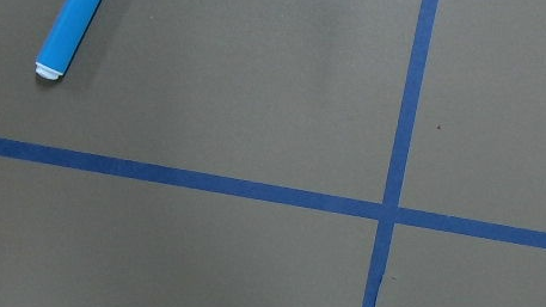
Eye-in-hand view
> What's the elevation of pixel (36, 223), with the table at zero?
It's 0.000 metres up.
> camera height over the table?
It's 0.324 metres up.
